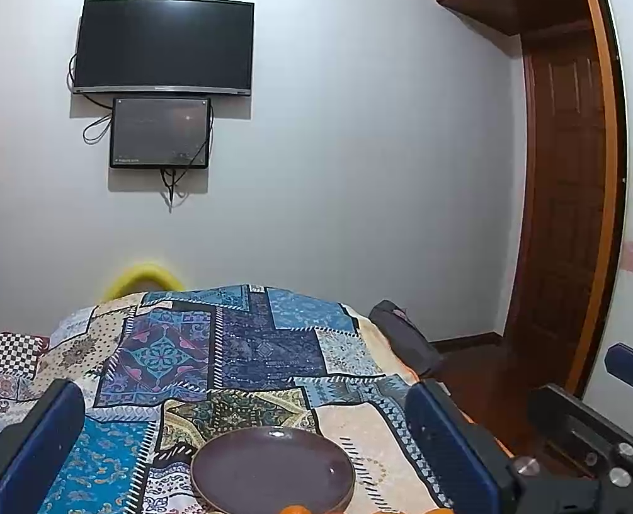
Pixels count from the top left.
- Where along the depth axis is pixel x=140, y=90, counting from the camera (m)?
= 1.3
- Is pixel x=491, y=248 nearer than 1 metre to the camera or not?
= no
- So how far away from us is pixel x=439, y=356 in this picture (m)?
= 1.7
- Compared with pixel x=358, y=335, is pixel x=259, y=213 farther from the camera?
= yes
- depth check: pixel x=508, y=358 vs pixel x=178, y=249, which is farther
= pixel x=508, y=358
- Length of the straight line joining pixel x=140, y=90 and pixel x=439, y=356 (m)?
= 1.7
